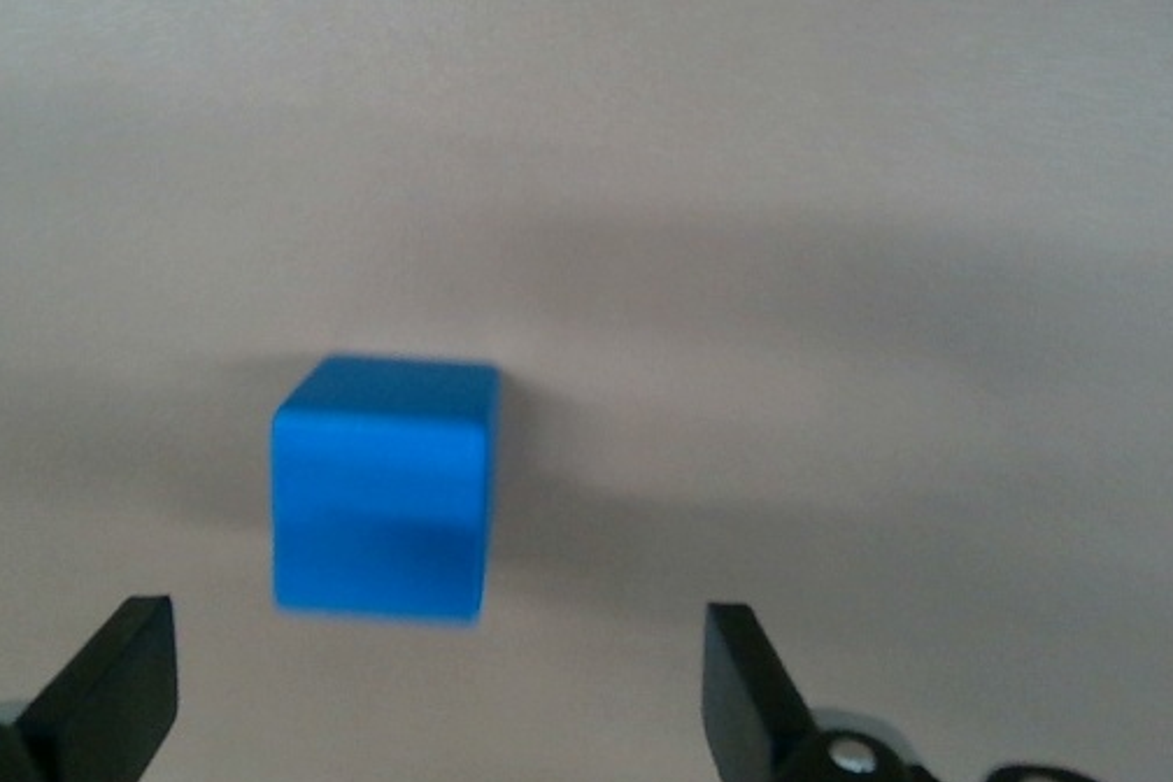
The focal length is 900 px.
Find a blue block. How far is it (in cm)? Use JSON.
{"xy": [380, 443], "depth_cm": 20.1}
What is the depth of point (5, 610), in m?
0.27
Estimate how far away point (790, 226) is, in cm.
23.3
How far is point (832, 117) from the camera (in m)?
0.23
